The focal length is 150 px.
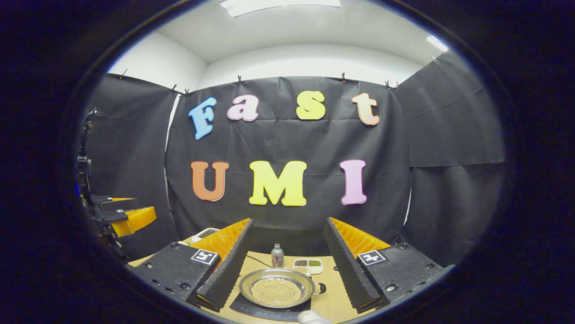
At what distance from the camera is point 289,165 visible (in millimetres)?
870

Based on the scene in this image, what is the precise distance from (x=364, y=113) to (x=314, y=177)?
0.616 metres

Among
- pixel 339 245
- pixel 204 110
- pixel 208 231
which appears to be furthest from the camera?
pixel 204 110

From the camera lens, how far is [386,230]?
70.5 cm

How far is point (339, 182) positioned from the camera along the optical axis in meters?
0.814

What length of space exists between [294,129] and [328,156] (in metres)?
0.287

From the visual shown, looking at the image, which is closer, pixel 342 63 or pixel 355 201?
pixel 355 201

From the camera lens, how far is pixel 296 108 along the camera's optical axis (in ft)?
3.048

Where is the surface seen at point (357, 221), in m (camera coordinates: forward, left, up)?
(0.759, -0.424, -0.391)

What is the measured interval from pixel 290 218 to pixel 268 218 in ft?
0.438

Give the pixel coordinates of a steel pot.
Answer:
[276,290]

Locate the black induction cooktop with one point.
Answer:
[251,308]

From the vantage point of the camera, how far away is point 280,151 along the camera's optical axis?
2.938 ft

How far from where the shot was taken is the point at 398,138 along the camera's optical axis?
773mm

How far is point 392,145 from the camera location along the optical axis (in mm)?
779

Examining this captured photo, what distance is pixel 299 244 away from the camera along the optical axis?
2.588ft

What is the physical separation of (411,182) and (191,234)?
5.564ft

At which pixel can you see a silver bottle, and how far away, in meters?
[276,256], 0.558 meters

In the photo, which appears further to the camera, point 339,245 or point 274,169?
point 274,169

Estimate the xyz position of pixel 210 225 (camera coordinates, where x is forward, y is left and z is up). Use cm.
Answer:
(85.5, 56.5, -49.3)
